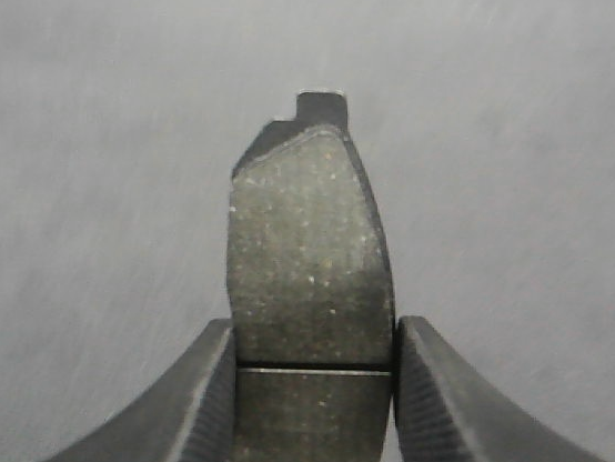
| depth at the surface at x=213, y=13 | 53.9 cm |
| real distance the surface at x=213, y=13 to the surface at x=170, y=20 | 4.2 cm |
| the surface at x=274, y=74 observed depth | 48.4 cm |
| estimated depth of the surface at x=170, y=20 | 53.4 cm |
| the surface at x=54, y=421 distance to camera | 32.0 cm |
